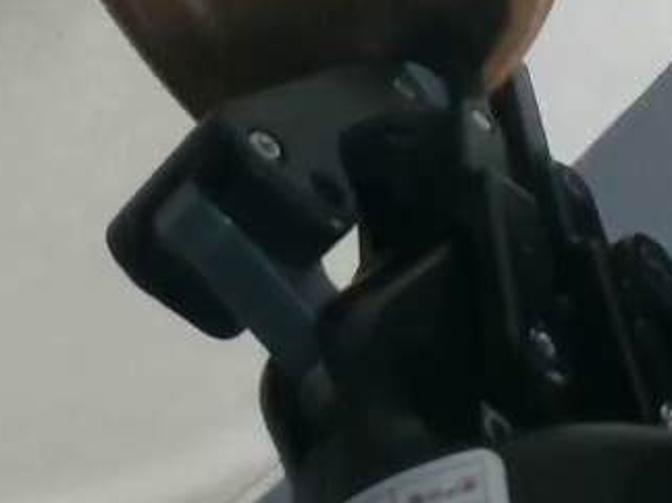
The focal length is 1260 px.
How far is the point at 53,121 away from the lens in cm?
34.4

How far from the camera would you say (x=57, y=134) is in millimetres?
348

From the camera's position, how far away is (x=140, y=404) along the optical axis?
0.466 meters

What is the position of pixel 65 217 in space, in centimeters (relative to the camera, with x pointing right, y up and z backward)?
(-8.0, 1.0, -37.3)

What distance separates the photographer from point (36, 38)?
0.321 m

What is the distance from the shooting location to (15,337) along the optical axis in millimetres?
398

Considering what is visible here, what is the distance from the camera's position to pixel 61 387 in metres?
0.430

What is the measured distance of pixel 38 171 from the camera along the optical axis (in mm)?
354

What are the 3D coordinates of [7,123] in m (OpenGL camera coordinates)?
(-0.088, 0.034, -0.335)

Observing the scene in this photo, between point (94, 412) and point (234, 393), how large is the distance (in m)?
0.067

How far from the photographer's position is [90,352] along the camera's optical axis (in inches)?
16.75

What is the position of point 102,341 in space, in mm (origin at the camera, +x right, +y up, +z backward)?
(-79, -31, -426)

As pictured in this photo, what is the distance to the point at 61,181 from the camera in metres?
0.361
